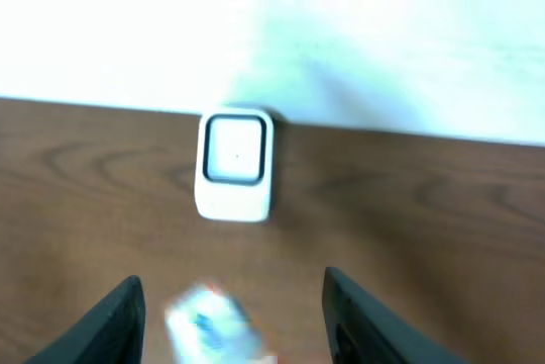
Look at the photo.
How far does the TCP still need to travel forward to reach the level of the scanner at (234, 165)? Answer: 28.3cm
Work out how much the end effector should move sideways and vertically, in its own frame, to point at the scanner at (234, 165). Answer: right 0.8cm, then down 7.1cm
